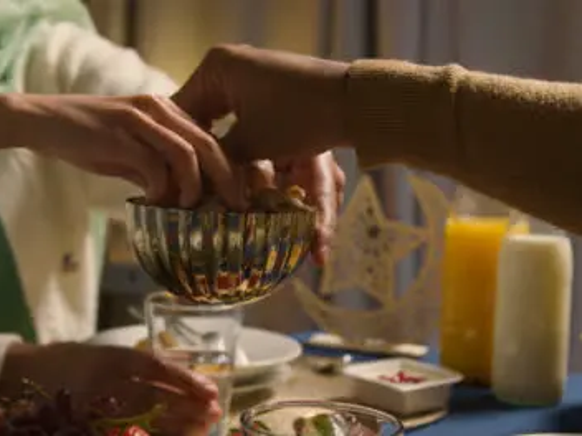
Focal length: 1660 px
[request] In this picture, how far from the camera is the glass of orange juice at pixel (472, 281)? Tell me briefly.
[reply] Somewhere near 1.62m.
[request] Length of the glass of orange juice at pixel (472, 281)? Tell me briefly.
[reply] 0.18m, roughly.
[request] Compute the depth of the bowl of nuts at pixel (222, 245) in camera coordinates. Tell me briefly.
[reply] Roughly 1.22m.
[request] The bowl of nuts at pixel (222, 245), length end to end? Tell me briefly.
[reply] Roughly 0.13m.
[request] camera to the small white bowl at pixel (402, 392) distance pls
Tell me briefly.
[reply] 1.48m, roughly.
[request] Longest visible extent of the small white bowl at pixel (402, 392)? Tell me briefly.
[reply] Somewhere around 0.11m.
